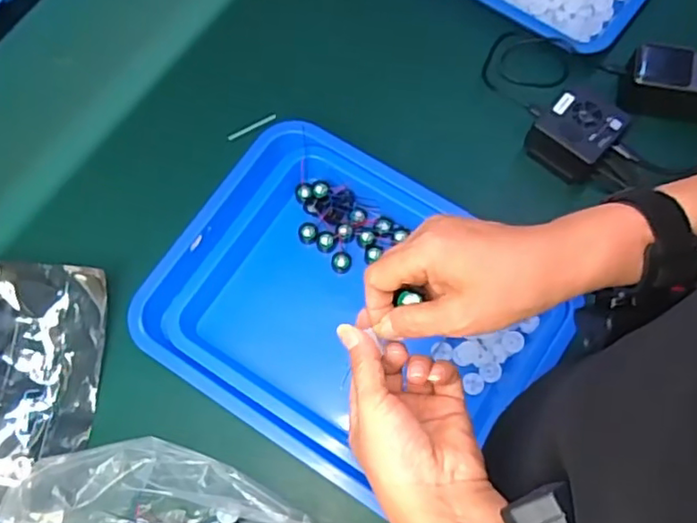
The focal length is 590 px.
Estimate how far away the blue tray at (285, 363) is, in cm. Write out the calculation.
Opposite edges: (200, 210), (498, 418)
Actual size ≈ 36.8 cm
Size in the image = sqrt((498 - 200)^2 + (418 - 210)^2) = 363 px
Depth = focal length * actual size / size in the image = 590 * 36.8 / 363 = 59.8 cm
